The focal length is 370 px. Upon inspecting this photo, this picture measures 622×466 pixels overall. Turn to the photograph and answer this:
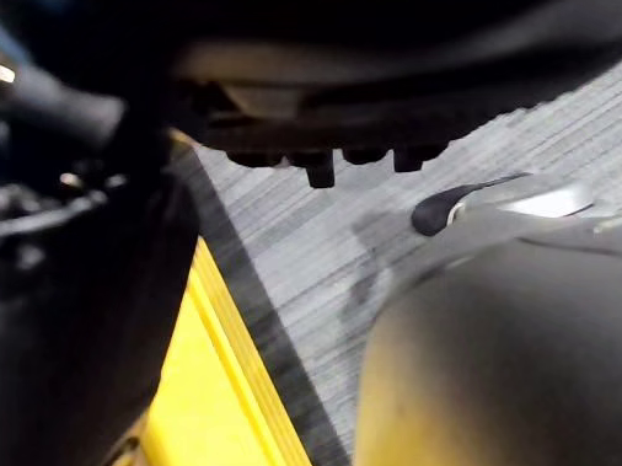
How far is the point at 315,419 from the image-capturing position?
710 mm

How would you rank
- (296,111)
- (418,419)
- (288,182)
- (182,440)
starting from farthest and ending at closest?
(288,182) → (182,440) → (418,419) → (296,111)

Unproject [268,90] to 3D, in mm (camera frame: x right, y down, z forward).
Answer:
(-5, -18, 48)

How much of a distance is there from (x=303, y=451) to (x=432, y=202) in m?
0.422

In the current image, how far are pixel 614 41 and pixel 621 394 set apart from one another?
4.29 inches

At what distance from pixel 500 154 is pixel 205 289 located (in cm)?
49.3

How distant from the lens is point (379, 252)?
66.1cm

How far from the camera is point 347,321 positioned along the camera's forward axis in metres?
0.683

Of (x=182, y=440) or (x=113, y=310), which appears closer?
(x=113, y=310)

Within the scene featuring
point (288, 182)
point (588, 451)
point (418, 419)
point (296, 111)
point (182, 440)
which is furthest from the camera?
point (288, 182)

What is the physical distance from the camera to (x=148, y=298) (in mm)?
65

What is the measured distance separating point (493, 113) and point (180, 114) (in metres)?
0.048

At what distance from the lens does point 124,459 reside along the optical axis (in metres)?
0.078

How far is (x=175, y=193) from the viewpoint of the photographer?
6.7 cm

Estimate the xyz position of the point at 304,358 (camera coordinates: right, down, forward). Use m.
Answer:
(-0.012, 0.238, 0.712)

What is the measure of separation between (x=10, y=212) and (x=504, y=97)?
7.0 cm

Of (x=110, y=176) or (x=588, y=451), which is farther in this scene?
(x=588, y=451)

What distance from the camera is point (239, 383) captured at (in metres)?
0.508

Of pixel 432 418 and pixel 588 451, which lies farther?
pixel 432 418

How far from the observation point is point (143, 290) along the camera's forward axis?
6.3cm

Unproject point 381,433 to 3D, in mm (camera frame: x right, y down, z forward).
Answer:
(25, 70, 131)

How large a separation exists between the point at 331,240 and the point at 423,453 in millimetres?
547

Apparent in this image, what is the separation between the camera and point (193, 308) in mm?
521
